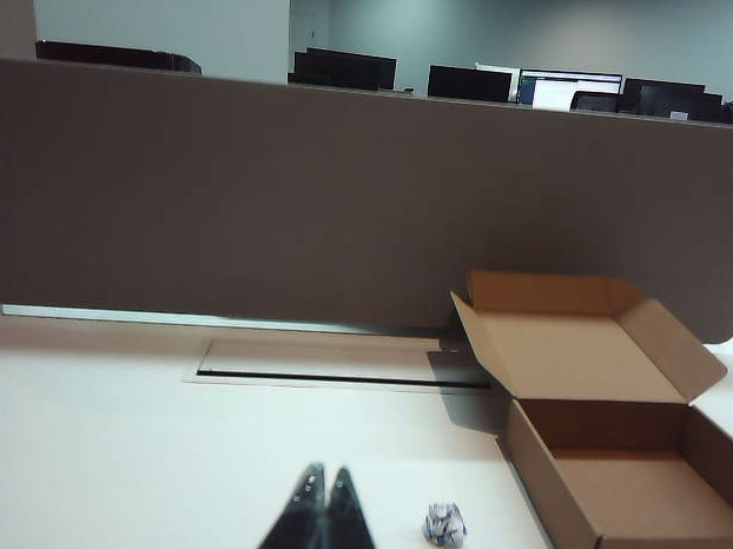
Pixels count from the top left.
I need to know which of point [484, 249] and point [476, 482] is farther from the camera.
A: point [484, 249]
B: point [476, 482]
A
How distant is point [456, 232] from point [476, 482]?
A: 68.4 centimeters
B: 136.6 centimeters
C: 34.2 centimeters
C
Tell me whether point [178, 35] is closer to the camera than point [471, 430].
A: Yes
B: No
B
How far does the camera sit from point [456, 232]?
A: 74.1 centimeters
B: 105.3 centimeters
A
